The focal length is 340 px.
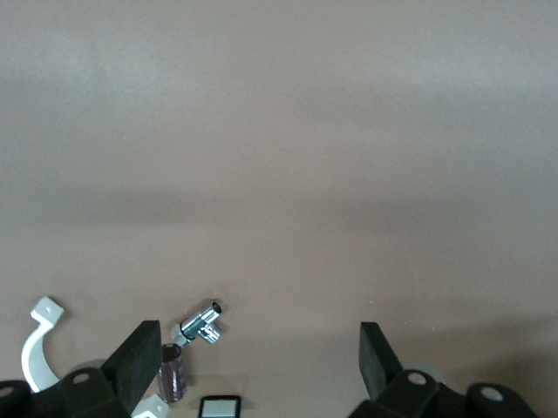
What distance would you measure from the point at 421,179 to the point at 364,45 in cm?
13.6

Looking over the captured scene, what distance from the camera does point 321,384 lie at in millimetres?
419

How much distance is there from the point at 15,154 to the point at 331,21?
30.9 cm

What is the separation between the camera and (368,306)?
38.1 cm

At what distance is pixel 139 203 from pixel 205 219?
0.07m

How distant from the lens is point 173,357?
0.38 m

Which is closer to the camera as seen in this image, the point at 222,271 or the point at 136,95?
the point at 136,95

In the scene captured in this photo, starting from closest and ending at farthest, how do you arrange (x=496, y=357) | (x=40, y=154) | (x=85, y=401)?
(x=85, y=401) → (x=40, y=154) → (x=496, y=357)

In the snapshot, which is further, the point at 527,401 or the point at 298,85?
the point at 527,401

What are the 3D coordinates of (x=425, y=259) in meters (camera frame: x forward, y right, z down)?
(0.362, 0.155, 0.051)

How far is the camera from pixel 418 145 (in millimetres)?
319

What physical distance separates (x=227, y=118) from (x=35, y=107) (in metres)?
0.17

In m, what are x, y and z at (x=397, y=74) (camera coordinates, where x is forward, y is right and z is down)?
(0.296, 0.102, -0.122)

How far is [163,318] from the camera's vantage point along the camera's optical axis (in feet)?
1.24

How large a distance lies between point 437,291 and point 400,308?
0.04 metres

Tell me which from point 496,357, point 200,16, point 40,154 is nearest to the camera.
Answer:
point 200,16

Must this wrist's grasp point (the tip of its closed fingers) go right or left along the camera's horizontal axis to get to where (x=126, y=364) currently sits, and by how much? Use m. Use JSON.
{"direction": "left", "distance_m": 0.045}

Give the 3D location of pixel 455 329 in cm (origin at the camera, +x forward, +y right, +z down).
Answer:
(39.6, 20.5, 13.8)

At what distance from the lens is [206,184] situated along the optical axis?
326mm

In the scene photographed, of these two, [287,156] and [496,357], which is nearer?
[287,156]

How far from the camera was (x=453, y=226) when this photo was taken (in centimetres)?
34.9

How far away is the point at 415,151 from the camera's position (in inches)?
12.62

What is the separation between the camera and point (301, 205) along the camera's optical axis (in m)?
0.34

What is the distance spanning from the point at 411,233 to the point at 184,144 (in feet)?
0.80

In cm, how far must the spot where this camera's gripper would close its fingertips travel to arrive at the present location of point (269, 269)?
19.6

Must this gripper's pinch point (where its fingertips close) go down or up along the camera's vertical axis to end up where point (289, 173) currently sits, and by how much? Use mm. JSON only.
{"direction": "up", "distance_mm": 100}

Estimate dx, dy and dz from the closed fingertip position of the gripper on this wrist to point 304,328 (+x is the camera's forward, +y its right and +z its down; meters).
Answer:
(0.224, 0.037, 0.071)
